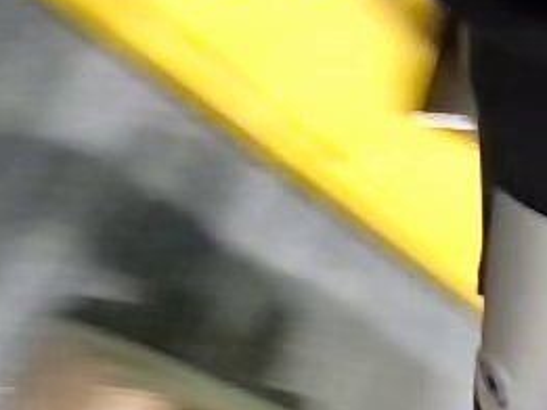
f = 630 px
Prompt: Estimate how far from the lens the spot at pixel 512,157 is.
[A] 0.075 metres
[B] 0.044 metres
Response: [A] 0.075 metres

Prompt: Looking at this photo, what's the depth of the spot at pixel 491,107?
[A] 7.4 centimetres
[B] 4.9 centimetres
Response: [A] 7.4 centimetres

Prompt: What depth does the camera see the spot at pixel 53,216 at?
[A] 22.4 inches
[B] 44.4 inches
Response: [A] 22.4 inches

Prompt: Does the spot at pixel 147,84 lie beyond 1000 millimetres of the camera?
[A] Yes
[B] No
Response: [B] No

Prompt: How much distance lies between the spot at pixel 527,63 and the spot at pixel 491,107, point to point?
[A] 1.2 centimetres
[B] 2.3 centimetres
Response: [A] 1.2 centimetres

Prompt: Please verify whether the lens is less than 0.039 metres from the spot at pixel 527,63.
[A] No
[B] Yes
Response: [A] No

